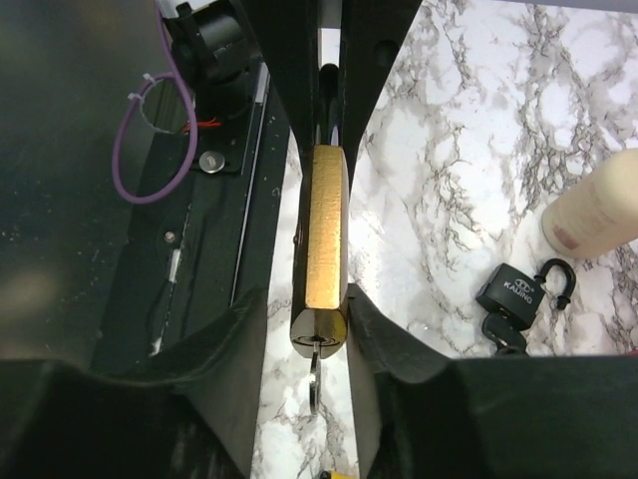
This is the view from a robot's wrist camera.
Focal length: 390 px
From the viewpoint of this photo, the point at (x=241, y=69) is 16 inches away.
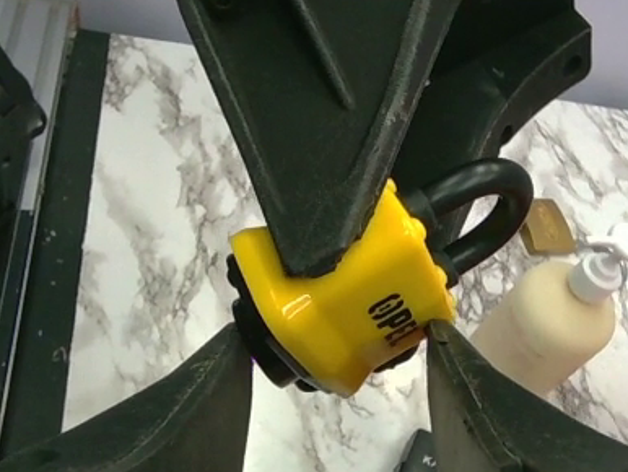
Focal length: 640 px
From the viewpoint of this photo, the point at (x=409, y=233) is 5 inches away.
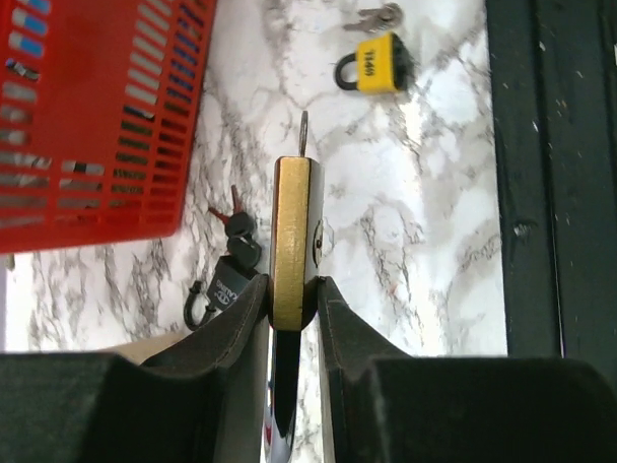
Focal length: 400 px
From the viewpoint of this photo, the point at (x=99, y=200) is 14 inches away.
